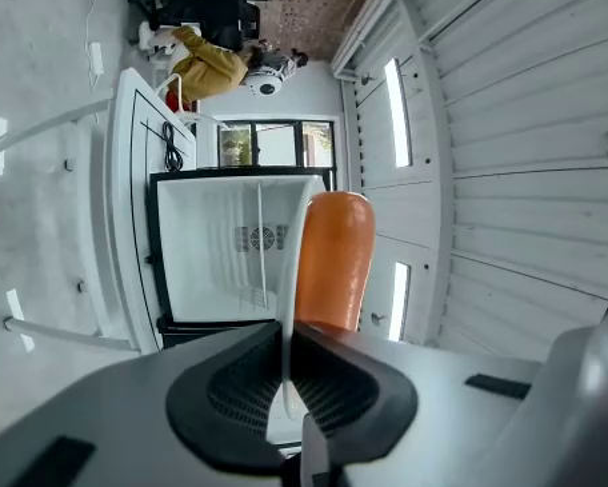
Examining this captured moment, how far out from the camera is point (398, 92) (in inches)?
65.21

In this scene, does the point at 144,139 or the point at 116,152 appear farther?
the point at 144,139

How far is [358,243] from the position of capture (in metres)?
0.107

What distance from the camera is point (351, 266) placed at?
0.358ft

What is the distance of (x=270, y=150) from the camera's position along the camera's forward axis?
332.6 centimetres

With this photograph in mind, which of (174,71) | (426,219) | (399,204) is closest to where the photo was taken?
(174,71)

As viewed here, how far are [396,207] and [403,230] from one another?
0.322 metres

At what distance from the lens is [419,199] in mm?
2178

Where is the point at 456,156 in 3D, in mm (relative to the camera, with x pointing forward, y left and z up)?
(1595, -1476, 787)

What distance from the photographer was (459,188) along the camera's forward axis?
1642mm

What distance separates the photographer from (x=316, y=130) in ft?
11.317

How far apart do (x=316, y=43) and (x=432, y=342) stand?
4525 millimetres

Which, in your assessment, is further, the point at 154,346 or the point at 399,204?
the point at 399,204

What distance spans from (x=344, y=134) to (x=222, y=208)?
137.23 inches

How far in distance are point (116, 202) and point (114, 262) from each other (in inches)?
5.44

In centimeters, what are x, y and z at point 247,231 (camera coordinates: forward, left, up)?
(67.4, 19.5, 4.0)

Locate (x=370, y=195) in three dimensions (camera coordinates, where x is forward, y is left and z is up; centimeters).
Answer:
(323.0, -110.5, 78.3)

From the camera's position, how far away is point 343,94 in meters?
3.070

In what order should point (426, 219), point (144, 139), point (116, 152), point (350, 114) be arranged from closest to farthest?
point (116, 152) → point (144, 139) → point (426, 219) → point (350, 114)

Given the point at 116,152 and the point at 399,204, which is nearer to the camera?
the point at 116,152

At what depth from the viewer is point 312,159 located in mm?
3579

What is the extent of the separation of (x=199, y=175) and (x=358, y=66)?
12.940ft

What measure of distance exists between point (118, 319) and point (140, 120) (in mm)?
610
